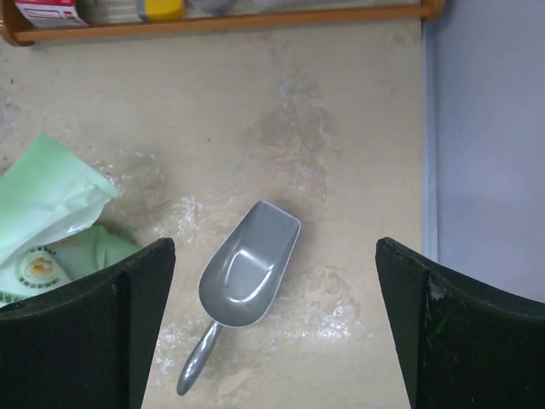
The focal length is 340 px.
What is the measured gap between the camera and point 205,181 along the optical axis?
0.397m

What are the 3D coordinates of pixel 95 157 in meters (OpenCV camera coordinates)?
(-0.224, -0.064, 0.408)

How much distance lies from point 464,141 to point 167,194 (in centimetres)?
33.0

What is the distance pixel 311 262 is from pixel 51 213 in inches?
10.54

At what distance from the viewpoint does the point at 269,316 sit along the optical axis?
1.292 ft

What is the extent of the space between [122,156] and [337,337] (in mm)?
336

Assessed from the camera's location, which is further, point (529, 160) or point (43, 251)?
point (43, 251)

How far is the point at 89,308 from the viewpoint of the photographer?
82mm

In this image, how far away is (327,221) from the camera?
38.6 cm

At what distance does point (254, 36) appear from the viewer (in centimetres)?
38.7

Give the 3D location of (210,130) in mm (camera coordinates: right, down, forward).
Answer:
(-80, -92, 395)

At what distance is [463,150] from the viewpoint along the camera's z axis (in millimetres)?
333

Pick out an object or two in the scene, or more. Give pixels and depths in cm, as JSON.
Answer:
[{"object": "metal scoop", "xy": [249, 266], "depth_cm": 38.8}]

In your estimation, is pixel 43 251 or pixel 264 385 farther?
pixel 264 385

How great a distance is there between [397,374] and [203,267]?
257mm

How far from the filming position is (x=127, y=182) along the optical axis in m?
0.405

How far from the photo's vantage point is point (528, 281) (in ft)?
0.806
